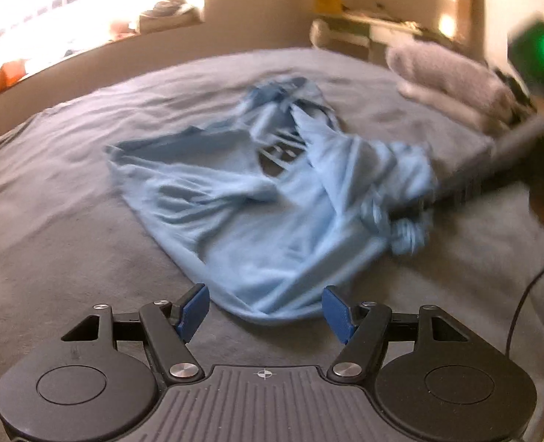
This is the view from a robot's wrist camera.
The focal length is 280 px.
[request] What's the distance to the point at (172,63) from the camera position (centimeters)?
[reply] 130.6 cm.
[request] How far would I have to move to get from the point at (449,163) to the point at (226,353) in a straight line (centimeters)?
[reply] 36.3 cm.
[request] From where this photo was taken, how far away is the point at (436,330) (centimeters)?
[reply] 8.1 cm.
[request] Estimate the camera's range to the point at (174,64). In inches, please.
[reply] 51.8 in.
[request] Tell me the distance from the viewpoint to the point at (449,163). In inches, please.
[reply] 12.8 in.
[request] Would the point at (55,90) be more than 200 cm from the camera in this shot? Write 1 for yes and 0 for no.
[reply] 0
